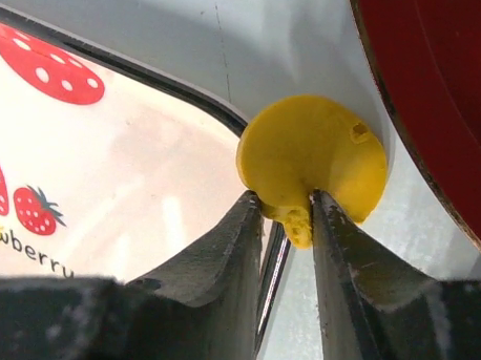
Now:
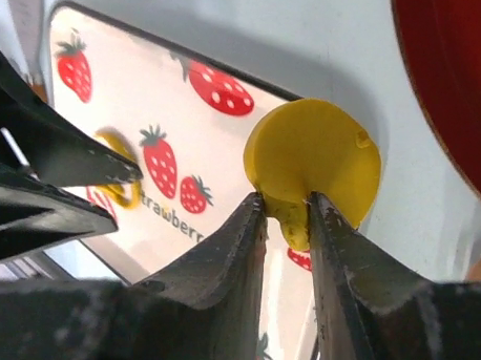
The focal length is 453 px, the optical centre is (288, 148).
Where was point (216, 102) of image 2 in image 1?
[45, 82]
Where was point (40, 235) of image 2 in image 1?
out of view
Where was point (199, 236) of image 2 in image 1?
[53, 262]
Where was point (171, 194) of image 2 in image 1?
[3, 210]
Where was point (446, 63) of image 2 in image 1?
[418, 27]
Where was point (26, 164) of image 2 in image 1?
out of view
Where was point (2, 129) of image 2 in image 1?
out of view
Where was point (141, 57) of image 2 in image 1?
out of view
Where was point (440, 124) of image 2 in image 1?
[417, 133]
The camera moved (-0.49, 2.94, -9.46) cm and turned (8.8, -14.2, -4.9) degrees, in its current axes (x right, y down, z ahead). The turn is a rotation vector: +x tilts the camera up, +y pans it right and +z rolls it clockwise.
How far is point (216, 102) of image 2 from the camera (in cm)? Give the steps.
Match in image 1: (45, 82)
Lens distortion: small
With the camera's turn undone = (45, 82) rotated by (-8.8, 14.2, 4.9) degrees = (180, 141)
Disparity in y = 141 - 102 = 39 px
Pixels from centre = 141 - 148 = -7 px
Depth = (focal length * move down - pixels from centre * move ahead) / disparity = (453 * 2.94 - (-7) * (-9.46)) / 39 = (1331.82 - 66.22) / 39 = 1265.6 / 39 = 32.5 cm
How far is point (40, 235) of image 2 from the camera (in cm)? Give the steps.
Match in image 1: out of view, so can't triangulate
Depth by eye ≈ 27.1 cm
